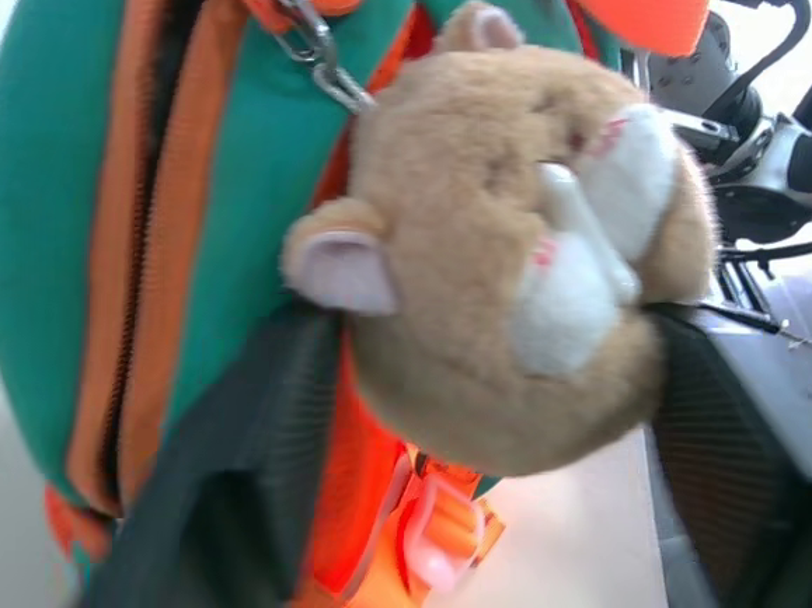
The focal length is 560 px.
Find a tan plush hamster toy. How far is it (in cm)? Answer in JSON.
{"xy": [525, 205], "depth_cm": 8.1}
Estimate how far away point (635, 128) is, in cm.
8.4
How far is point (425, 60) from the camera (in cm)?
9.0
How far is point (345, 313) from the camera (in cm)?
8.8
